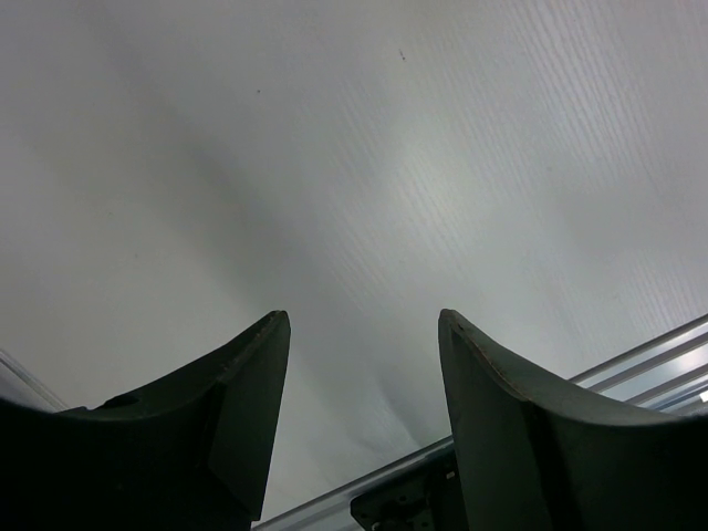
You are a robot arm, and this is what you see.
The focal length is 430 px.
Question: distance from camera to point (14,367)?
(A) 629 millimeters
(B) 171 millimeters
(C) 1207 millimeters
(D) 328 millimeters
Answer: (D) 328 millimeters

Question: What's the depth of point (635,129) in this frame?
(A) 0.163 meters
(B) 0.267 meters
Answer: (B) 0.267 meters

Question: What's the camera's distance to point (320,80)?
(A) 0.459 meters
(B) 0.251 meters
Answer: (B) 0.251 meters

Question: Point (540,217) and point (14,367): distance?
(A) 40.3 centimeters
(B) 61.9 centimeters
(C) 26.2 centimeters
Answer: (A) 40.3 centimeters

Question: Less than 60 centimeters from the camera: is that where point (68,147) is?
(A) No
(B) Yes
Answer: (B) Yes

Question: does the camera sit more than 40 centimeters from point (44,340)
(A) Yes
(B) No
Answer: (B) No

